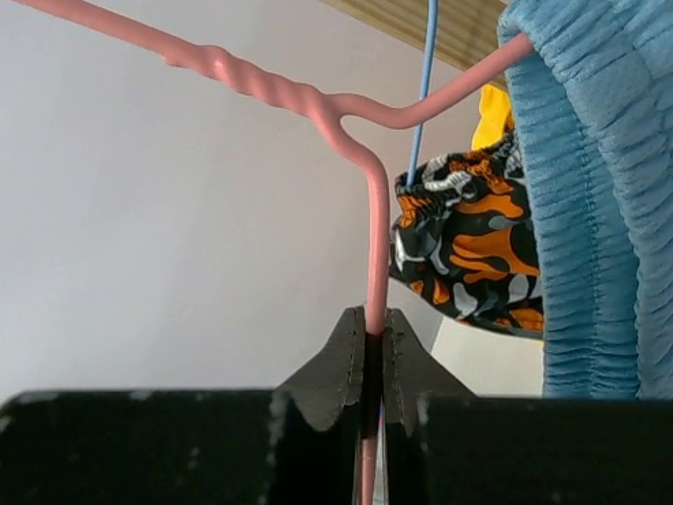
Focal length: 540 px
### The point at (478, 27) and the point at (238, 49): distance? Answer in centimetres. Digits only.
50.4

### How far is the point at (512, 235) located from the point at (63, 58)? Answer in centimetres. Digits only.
62.1

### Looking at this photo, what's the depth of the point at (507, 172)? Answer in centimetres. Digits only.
29.6

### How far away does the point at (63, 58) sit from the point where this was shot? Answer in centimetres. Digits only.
68.9

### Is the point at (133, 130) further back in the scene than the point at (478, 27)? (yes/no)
Yes

